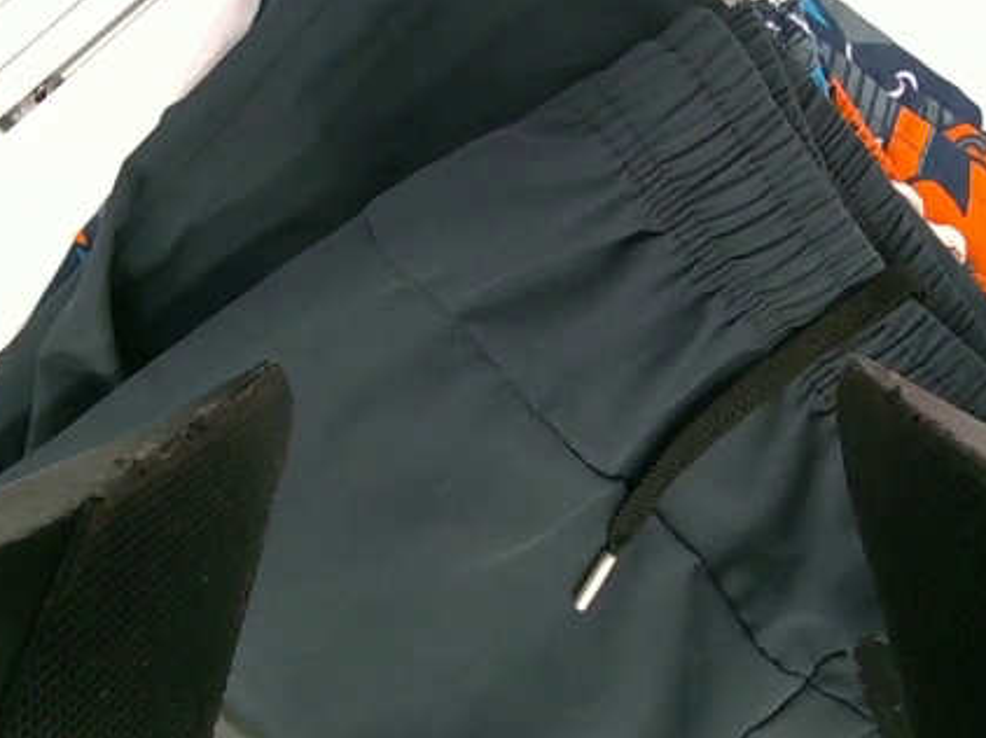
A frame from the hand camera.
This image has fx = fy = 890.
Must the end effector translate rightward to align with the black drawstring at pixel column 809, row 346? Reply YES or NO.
YES.
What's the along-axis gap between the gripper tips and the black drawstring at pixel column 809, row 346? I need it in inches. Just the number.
2.0
